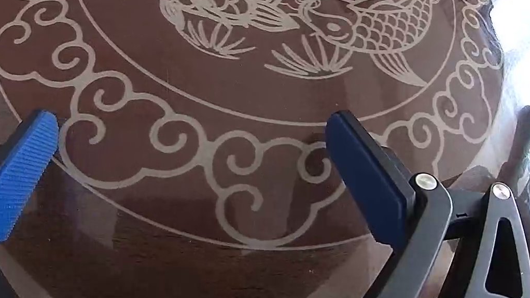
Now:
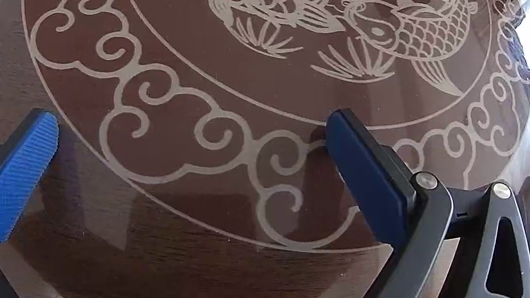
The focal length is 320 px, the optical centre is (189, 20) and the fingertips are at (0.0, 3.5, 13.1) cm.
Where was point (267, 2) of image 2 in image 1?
[219, 4]
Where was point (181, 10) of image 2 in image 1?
[133, 17]
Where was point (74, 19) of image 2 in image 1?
[30, 31]
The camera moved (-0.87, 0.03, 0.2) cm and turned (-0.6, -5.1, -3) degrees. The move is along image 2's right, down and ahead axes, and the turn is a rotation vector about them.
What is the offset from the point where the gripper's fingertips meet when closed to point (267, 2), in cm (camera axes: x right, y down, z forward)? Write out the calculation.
Same point in image 1: (219, 4)
Lens distortion: too large to triangulate
Estimated depth ≈ 14.6 cm
Right of the camera ≈ 3.7 cm
Down from the camera ≈ -0.9 cm
Offset = (right, down, depth) − fingertips = (3.7, -0.9, 14.6) − (0.0, 3.5, 13.1) = (3.7, -4.4, 1.5) cm
If I closed now, would that point be between the fingertips? no
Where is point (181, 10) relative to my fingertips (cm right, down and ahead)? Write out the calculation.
Same point in image 1: (133, 17)
Lens distortion: small
Corrected for the turn = (133, 17) rotated by (0.6, 5.1, 3) degrees = (162, 12)
Shift in x = 162 − 181 = -19 px
Pixels from centre = 162 − 189 = -27 px
Depth = (focal length × move right − pixels from centre × move ahead) / shift = (320 × (-0.87) − (-27) × 0.2) / (-19) = (-278.4 − (-5.4)) / (-19) = -273 / (-19) = 14.4 cm
Right of the camera = (x − centre x) × depth / focal length = (181 − 189) × 14.4 / 320 = -0.4 cm
Down from the camera = (y − centre y) × depth / focal length = (10 − 20) × 14.4 / 320 = -0.5 cm
Offset = (right, down, depth) − fingertips = (-0.4, -0.5, 14.4) − (0.0, 3.5, 13.1) = (-0.4, -4.0, 1.3) cm
If I closed now, would that point be between the fingertips? no
